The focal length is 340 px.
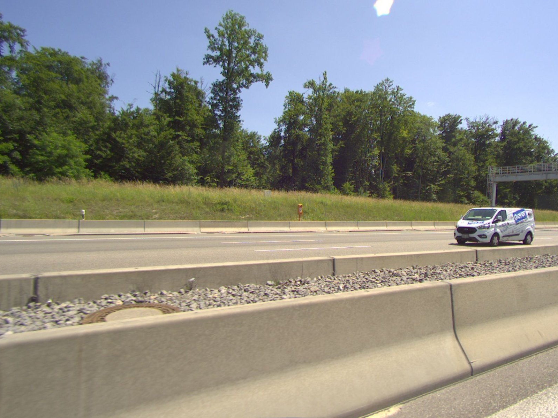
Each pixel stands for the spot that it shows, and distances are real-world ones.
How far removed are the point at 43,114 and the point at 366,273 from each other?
42.7m

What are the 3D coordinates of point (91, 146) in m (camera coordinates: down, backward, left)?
(-6.56, -38.75, 20.50)

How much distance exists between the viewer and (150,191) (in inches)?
1154

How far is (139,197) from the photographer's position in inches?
1103

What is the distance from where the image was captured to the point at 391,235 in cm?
2137

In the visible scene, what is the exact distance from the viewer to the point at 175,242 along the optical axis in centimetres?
1515

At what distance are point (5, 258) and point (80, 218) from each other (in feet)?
37.9

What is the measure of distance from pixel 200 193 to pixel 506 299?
95.6 feet

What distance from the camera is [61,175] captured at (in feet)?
110

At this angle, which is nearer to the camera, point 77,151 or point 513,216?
point 513,216

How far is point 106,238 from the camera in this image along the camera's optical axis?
16216 mm

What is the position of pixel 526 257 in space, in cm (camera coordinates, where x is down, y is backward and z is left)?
(94, -661, -492)

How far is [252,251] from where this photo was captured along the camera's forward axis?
40.3 feet

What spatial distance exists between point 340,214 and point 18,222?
25.6 m

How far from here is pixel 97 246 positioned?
1317 centimetres

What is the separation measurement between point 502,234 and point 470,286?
1682 cm

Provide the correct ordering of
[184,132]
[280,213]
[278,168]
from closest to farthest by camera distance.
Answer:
[280,213] < [184,132] < [278,168]

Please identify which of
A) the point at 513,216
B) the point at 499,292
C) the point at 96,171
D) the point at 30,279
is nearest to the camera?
the point at 499,292

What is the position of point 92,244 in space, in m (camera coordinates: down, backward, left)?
(1.34, -13.90, 7.33)

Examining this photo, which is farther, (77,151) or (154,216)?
(77,151)

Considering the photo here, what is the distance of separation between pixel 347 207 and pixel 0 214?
2910 cm

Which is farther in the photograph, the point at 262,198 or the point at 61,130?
the point at 61,130

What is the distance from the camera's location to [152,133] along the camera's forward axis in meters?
44.3
